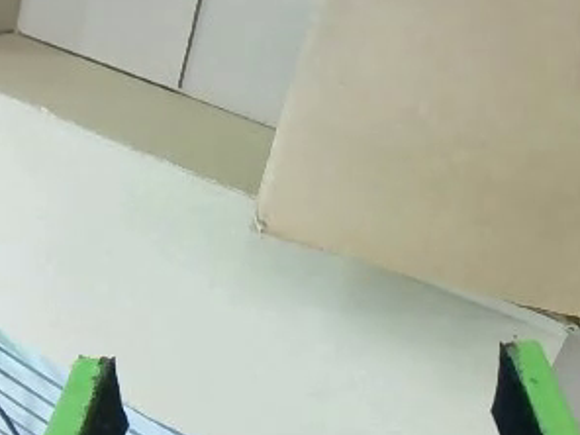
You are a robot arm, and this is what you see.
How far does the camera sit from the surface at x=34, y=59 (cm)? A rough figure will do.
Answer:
37 centimeters
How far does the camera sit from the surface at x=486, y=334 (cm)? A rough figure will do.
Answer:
25 centimeters
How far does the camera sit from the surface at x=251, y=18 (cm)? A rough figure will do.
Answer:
35 centimeters
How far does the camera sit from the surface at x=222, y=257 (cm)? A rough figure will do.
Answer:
28 centimeters
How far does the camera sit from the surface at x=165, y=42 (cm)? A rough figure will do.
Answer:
37 centimeters
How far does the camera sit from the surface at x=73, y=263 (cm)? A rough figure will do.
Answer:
32 centimeters
